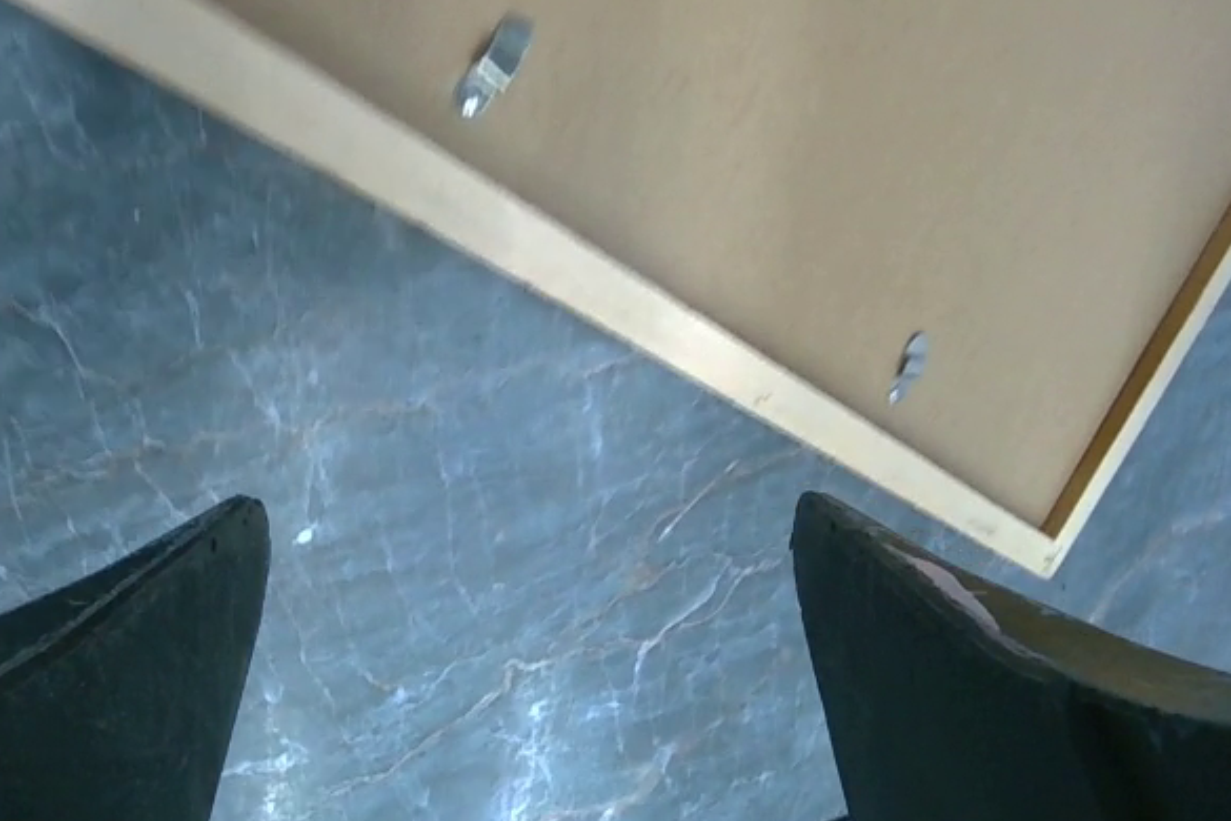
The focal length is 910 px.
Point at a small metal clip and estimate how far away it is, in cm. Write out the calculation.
Pixel: (489, 76)
Endpoints: (460, 116), (528, 19)
Size in pixels = sqrt((528 - 460)^2 + (116 - 19)^2) = 118 px
True size: about 2.4 cm
Depth = focal length * true size / size in pixels = 910 * 2.4 / 118 = 18.5 cm
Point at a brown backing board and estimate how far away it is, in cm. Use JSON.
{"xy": [893, 112], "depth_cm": 24.7}
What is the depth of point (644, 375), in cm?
24.8
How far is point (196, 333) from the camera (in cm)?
18.6
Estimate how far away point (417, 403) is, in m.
0.216
